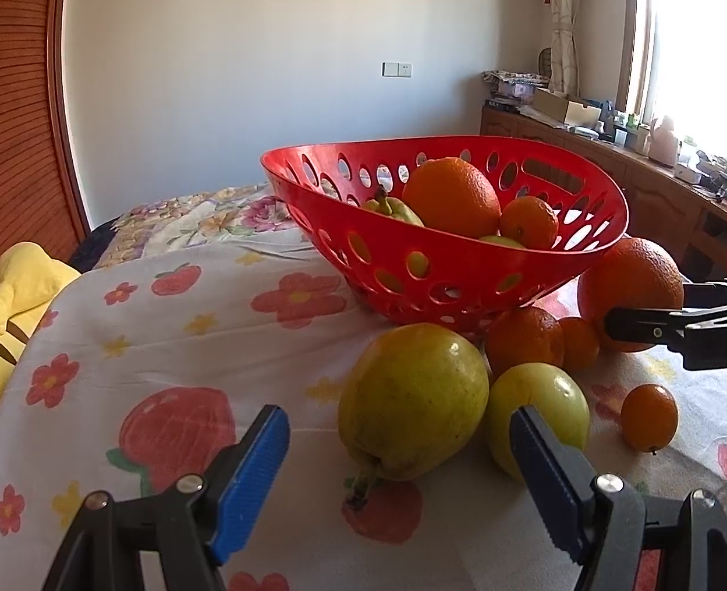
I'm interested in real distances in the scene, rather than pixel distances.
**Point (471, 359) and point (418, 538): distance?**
They're about 7.8cm apart.

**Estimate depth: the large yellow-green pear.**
Estimated at 11.8cm.

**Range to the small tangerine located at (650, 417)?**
Estimated at 12.8cm.

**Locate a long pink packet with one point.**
I don't see the long pink packet anywhere in the frame.

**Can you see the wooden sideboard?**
Yes

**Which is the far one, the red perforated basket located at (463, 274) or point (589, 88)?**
Point (589, 88), I'd say.

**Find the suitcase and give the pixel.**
I can't spot any suitcase.

